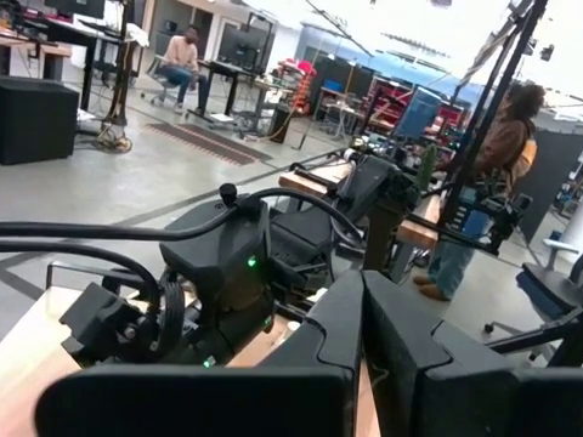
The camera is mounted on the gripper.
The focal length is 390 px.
Query: Of the spot at pixel column 488, row 333 and the spot at pixel column 40, row 351, is the latter farther from the camera?
Result: No
Query: What's the camera's distance to the spot at pixel column 190, row 143? No need to be exact.
Result: 4.8 meters
Query: Camera-to-spot at pixel column 276, row 69 range? No need to be exact.
Result: 5.4 meters
Query: Depth reading at the spot at pixel column 569, row 89? No need to be exact.
Result: 4.3 meters
Query: Is the spot at pixel column 570, row 248 or the spot at pixel column 171, row 129 the nearer one?
Result: The spot at pixel column 570, row 248
Query: How far off is the spot at pixel column 488, row 333 from the spot at pixel column 276, row 69? No need to be exact.
Result: 4.3 meters
Query: Between the spot at pixel column 40, row 351 and the spot at pixel column 190, row 143, what's the distance? No need to be exact.
Result: 4.6 meters
Query: In three-dimensional space, how far apart are the spot at pixel column 171, row 129 and the spot at pixel column 570, row 248? No need to be exact.
Result: 4.5 meters
